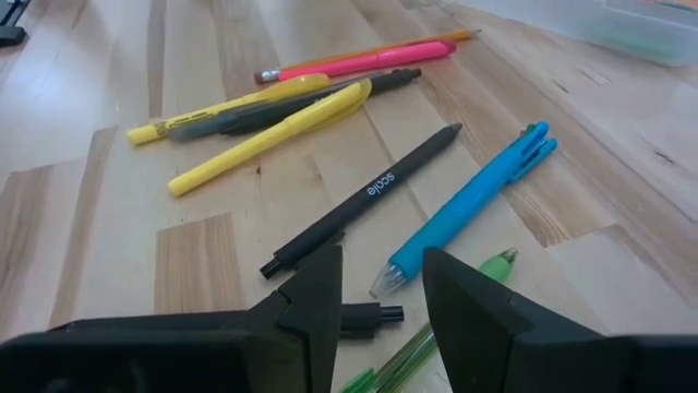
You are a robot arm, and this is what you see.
When the wrist drifts left in the image from above the pink pen seen at 371,60, is it going toward or away from the green pen seen at 496,263? Answer in JSON.
Answer: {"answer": "away from"}
To keep the green pen seen at 496,263 in view, which half of the photo should you cover, the right or left? Answer in JSON.
Answer: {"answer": "left"}
If both were identical tools, which would look smaller to this wrist camera, the green pen seen at 496,263 or the dark grey pen seen at 295,104? Answer in JSON.
Answer: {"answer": "the dark grey pen"}
In a depth visualization where nearer surfaces are drawn brighter, which would appear brighter, the blue pen seen at 469,207 or the pink pen seen at 371,60? Answer in JSON.
Answer: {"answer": "the blue pen"}
Reading the image from its top edge downward, does the black pen seen at 365,198 come after the pink pen seen at 371,60? Answer in JSON.
Answer: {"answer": "yes"}
